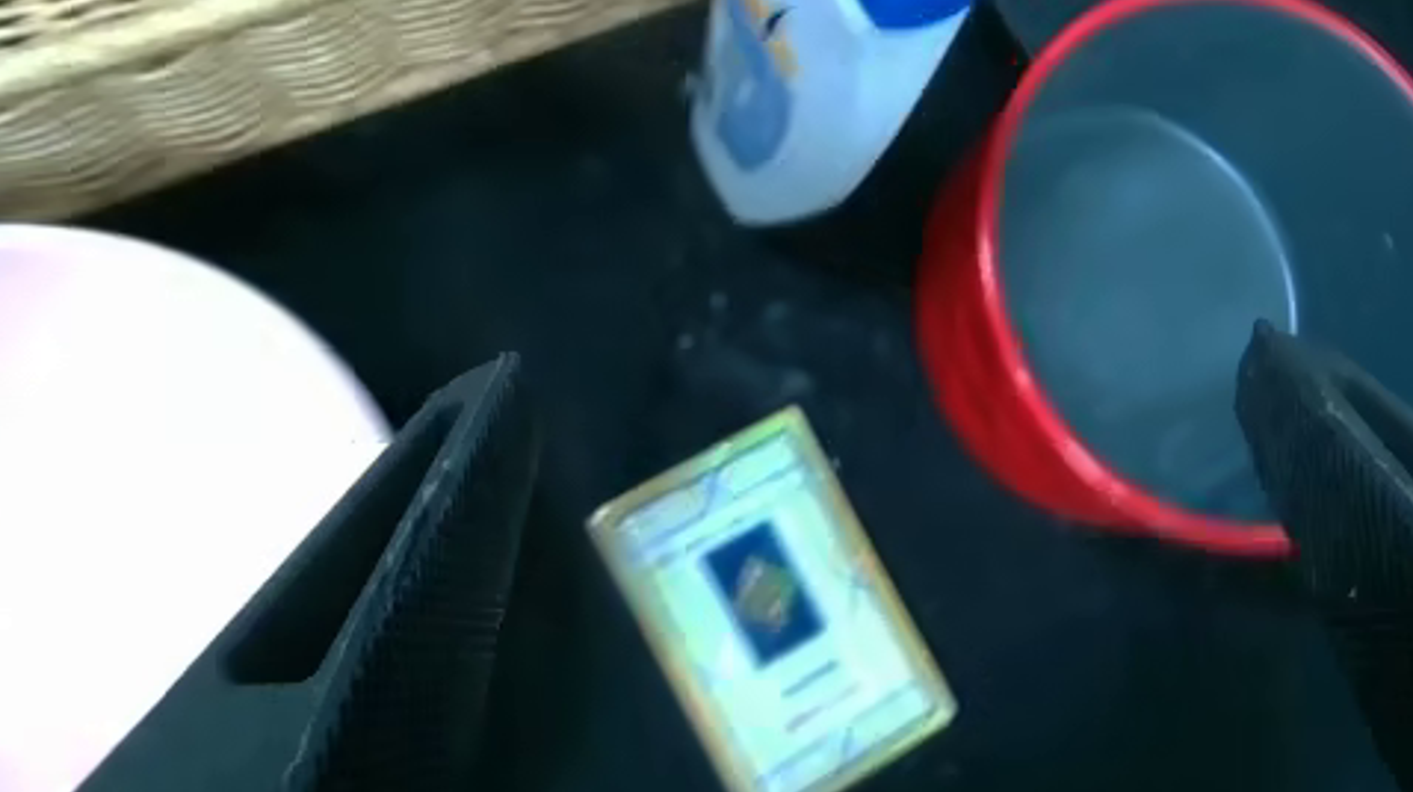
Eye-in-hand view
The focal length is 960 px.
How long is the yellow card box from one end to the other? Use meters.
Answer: 0.10 m
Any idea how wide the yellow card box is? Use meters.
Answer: 0.06 m
